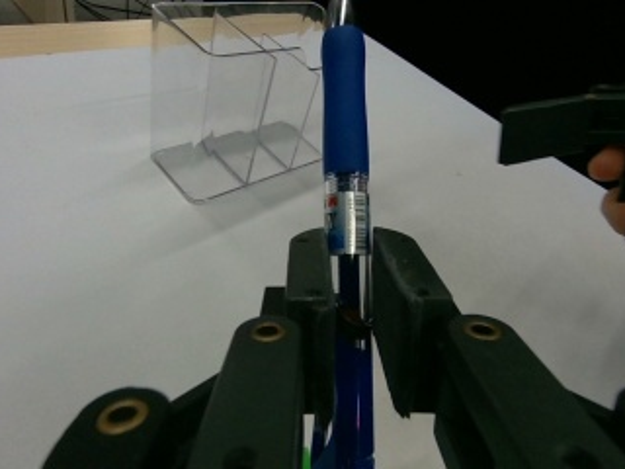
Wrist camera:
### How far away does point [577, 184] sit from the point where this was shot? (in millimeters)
Around 449 millimeters

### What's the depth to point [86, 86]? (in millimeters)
Around 333 millimeters

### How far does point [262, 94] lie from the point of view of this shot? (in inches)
Around 9.7 inches

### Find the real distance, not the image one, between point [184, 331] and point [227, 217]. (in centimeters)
Around 8.7 centimeters

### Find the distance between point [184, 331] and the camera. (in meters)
Around 0.215 meters

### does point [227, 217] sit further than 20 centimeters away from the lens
Yep

